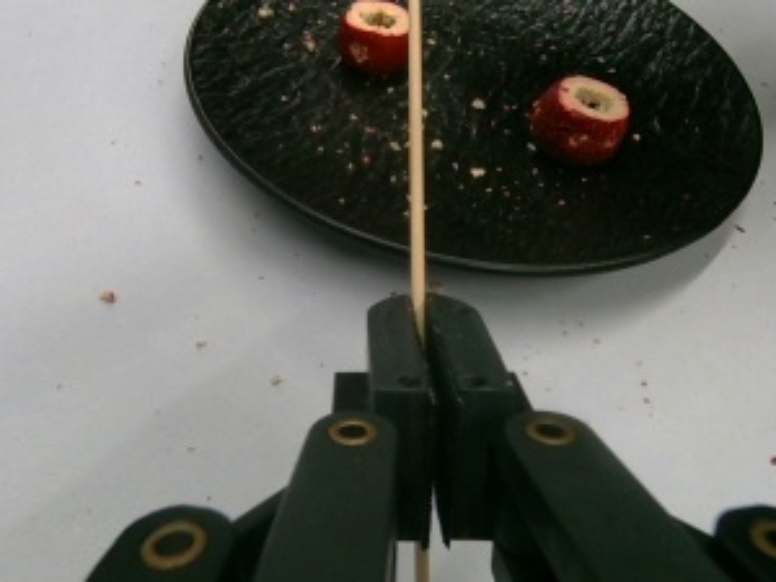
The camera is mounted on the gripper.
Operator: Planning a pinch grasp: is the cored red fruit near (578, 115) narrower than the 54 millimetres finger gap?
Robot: yes
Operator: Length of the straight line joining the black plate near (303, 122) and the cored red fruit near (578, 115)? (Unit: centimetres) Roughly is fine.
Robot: 9 centimetres
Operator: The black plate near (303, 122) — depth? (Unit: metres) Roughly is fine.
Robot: 0.19 metres
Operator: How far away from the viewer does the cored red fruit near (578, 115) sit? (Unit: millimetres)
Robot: 180 millimetres
